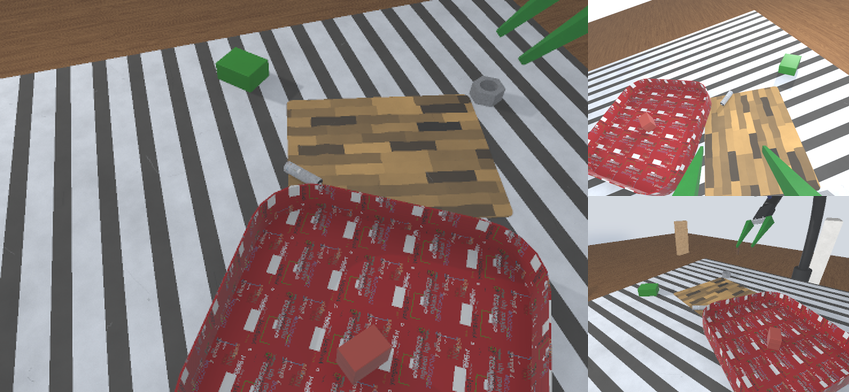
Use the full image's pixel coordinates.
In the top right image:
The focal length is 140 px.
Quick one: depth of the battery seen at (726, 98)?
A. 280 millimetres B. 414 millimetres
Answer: B
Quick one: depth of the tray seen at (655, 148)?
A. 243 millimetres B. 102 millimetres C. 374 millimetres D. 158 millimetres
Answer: C
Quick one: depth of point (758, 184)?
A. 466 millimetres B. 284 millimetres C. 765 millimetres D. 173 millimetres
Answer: B
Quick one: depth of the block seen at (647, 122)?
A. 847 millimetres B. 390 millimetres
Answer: B
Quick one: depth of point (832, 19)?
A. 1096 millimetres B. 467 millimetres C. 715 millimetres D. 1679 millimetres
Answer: D
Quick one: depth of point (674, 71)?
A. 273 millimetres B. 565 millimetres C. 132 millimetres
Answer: B
